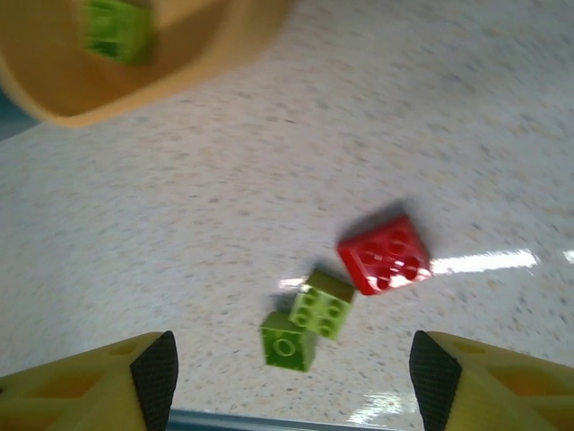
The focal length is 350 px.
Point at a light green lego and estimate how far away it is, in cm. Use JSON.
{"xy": [321, 307], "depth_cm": 21.4}
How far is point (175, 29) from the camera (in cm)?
20.6
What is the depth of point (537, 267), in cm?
17.9
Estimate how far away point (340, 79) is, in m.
0.185
